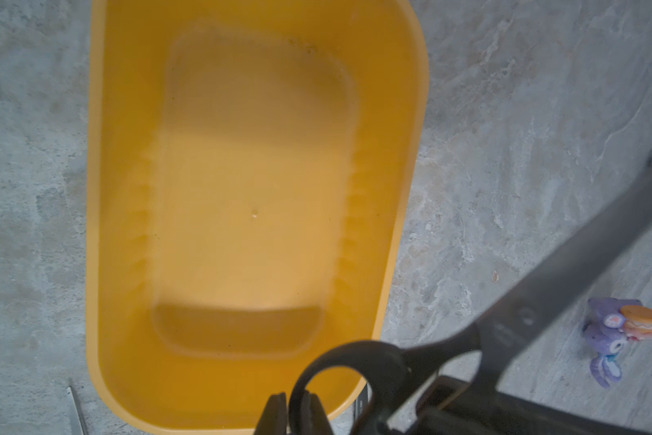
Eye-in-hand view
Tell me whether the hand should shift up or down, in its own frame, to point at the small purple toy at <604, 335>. down
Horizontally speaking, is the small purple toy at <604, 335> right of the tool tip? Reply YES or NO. YES.
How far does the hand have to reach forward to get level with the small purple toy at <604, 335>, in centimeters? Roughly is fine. 16
